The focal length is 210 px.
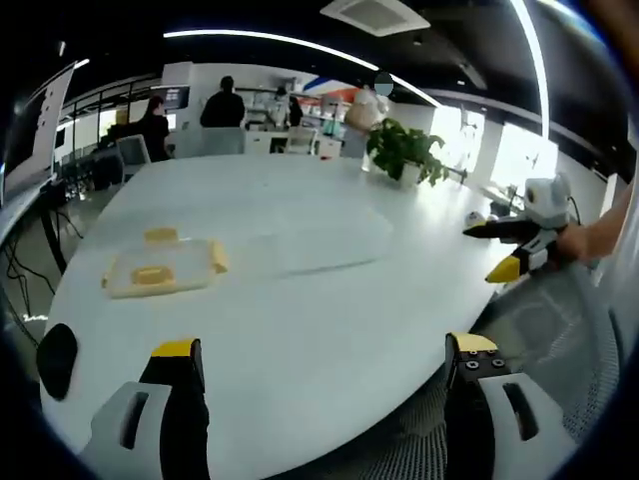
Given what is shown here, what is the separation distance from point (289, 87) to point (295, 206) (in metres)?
4.921

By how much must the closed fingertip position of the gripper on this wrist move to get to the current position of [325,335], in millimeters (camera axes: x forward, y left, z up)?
(84, -4, -48)

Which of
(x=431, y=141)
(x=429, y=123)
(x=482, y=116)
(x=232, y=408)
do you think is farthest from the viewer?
(x=429, y=123)

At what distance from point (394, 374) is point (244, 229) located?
32.5 cm

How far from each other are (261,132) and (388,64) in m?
3.567

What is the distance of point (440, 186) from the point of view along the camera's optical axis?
1.193 metres

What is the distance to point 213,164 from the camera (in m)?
0.787

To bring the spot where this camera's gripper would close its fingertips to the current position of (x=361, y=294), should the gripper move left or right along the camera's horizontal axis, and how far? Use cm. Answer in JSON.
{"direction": "right", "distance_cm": 5.1}

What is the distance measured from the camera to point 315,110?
14.044ft

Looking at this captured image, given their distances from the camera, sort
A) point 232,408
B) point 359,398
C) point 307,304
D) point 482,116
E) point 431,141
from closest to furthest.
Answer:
point 232,408 < point 359,398 < point 307,304 < point 431,141 < point 482,116

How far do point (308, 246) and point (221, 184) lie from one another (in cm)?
39.5

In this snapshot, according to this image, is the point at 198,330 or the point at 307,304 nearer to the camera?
the point at 198,330

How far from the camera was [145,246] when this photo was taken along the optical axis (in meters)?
0.265

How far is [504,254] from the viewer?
0.473 metres

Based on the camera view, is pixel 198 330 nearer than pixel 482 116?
Yes

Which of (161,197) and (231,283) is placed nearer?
(231,283)

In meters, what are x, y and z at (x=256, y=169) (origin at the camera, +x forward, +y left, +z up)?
(0.755, 0.264, 0.275)

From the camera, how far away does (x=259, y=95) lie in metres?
3.736

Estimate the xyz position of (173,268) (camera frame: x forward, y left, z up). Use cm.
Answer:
(23.9, 21.1, -3.8)

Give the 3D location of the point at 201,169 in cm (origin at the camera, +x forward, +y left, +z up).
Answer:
(69.8, 48.5, 28.1)

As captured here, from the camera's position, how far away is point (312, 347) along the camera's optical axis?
192 millimetres

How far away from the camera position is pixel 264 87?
3651 mm

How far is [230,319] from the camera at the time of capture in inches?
7.93

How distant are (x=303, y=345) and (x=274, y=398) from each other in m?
0.064

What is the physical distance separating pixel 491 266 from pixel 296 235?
462 mm

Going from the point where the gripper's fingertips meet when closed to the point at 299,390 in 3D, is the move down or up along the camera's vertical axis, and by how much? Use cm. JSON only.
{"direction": "down", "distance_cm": 7.9}

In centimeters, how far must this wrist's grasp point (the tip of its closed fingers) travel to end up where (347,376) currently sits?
9.1
